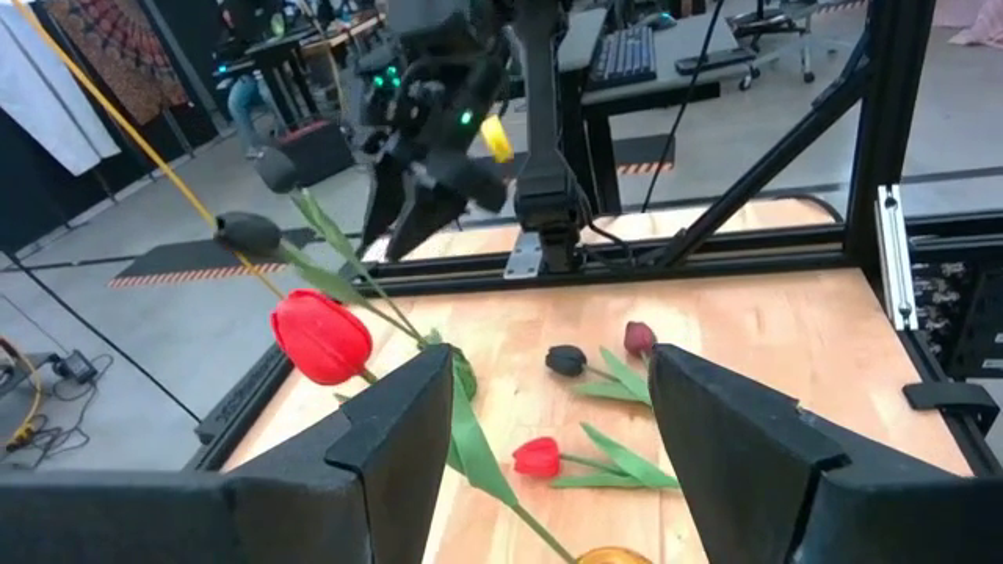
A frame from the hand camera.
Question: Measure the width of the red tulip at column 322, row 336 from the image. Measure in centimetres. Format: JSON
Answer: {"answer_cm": 4.6}

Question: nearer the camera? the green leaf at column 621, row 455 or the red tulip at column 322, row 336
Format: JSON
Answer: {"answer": "red tulip"}

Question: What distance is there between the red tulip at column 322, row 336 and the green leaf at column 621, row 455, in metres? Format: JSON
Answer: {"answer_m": 0.324}

